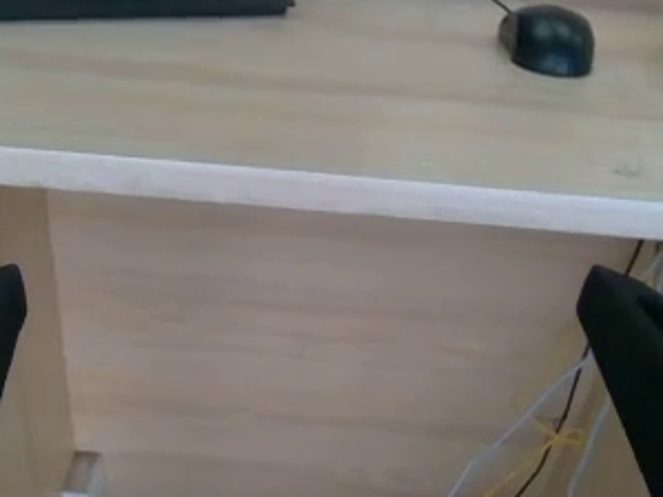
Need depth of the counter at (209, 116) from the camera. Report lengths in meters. About 0.375 m.
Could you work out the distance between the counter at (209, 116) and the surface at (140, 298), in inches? Estimated: 24.1 in.
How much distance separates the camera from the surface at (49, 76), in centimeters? I'd estimate 39.9 cm.
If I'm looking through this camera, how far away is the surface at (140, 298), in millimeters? Estimated at 943 mm.
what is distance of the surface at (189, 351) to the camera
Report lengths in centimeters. I'd say 99.6 cm.
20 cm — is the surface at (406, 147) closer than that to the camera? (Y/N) N
